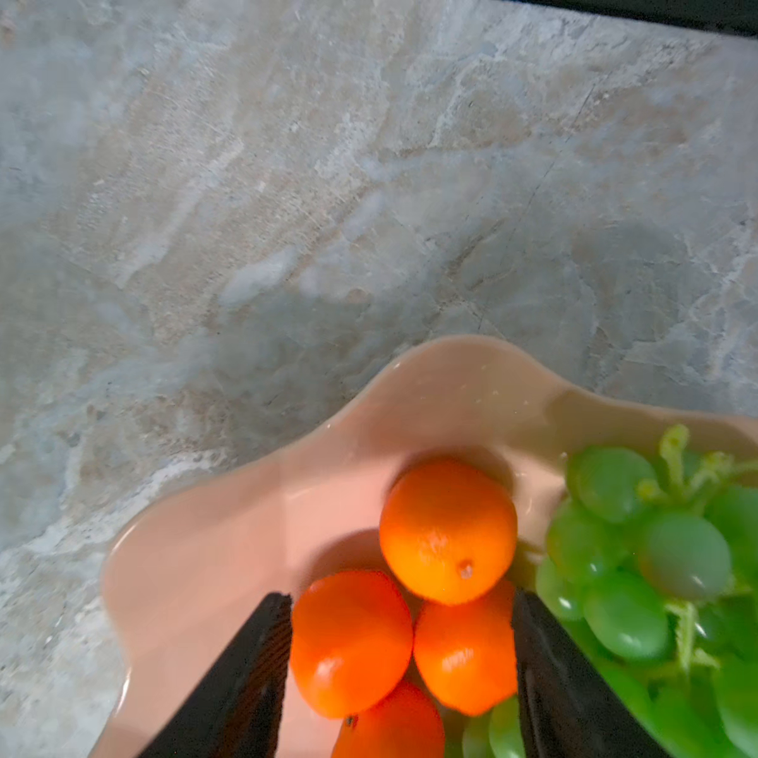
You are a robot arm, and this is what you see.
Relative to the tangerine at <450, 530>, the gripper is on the left.
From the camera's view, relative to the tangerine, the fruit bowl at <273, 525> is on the left.
